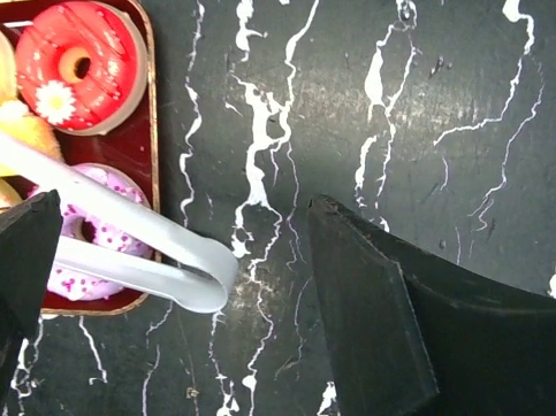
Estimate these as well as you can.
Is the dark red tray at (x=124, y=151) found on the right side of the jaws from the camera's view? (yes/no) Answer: no
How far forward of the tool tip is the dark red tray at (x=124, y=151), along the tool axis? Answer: 0.089 m
